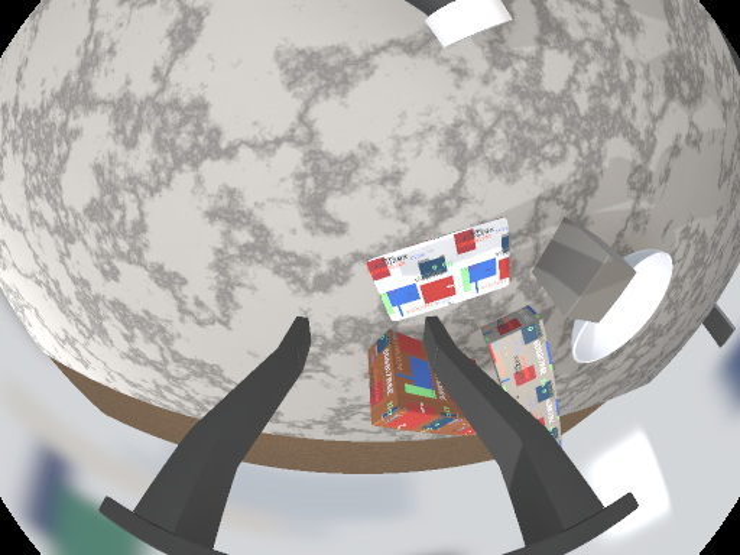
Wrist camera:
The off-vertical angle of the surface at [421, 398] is 0°.
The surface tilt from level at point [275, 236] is 0°.
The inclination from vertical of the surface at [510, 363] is 64°.
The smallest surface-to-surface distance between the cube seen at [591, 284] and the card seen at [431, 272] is 0.018 m.
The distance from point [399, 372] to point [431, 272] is 0.065 m.
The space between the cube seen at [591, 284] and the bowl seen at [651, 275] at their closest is 0.005 m.
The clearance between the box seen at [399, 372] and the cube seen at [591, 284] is 0.091 m.
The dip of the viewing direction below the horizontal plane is 53°.
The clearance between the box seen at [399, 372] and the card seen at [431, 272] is 0.009 m.
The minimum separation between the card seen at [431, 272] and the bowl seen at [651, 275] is 0.071 m.
